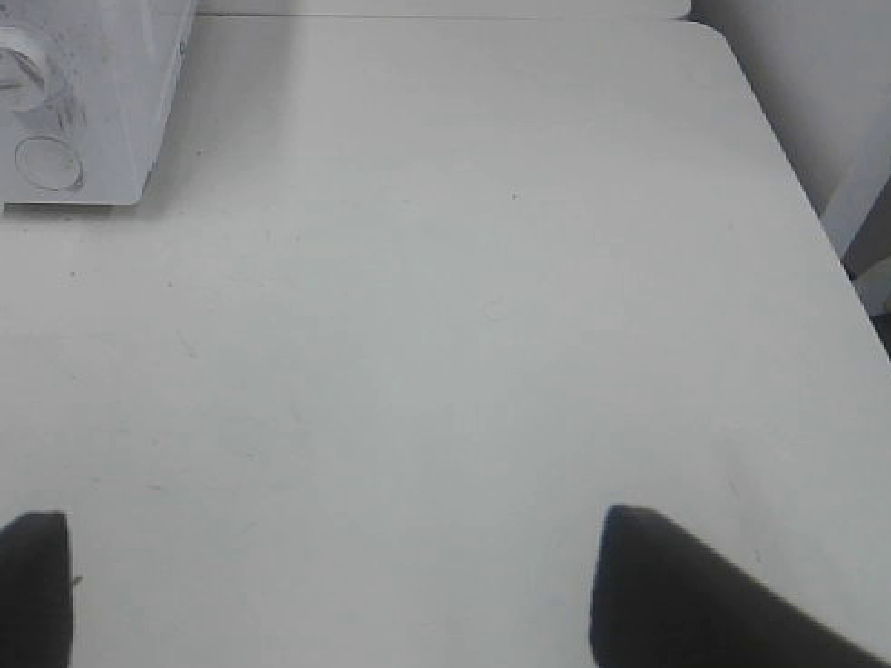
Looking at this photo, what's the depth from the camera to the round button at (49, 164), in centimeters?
50.3
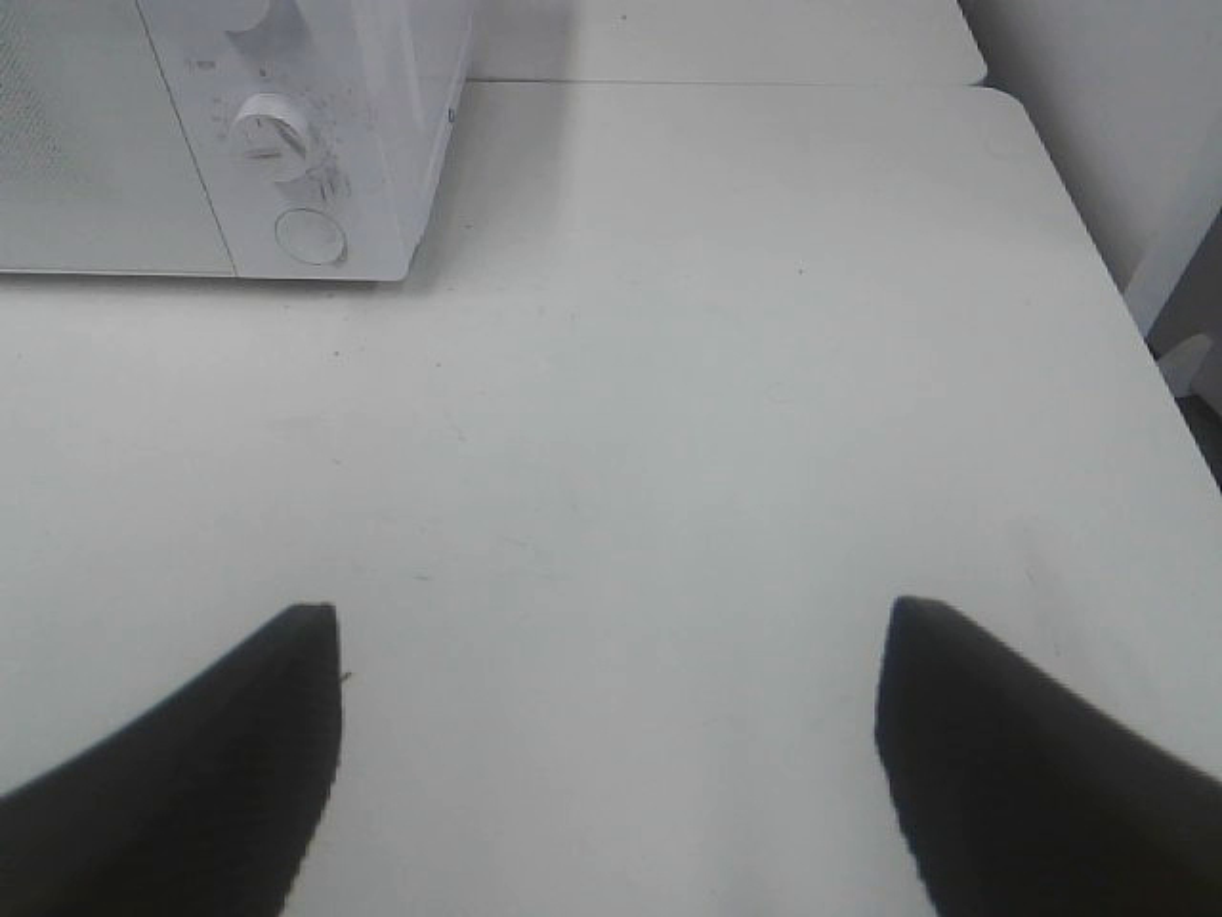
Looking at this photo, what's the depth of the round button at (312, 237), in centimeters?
50.3
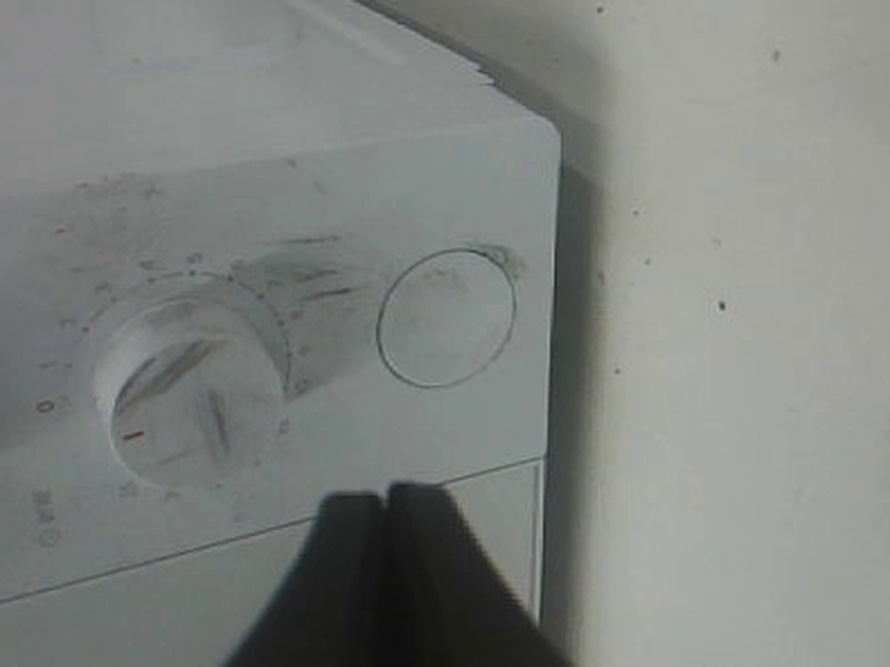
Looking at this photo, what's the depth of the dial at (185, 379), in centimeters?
22.6
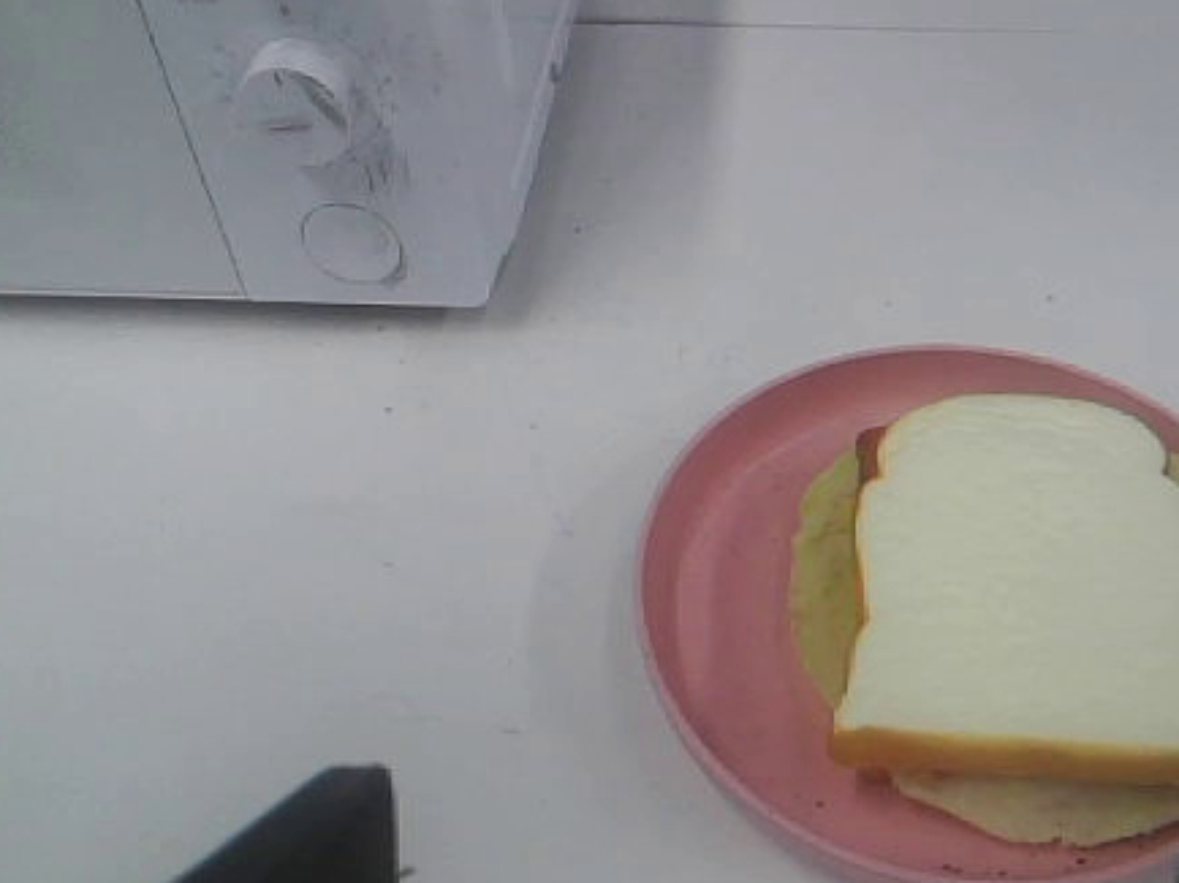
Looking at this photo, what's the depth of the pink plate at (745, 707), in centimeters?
41.7
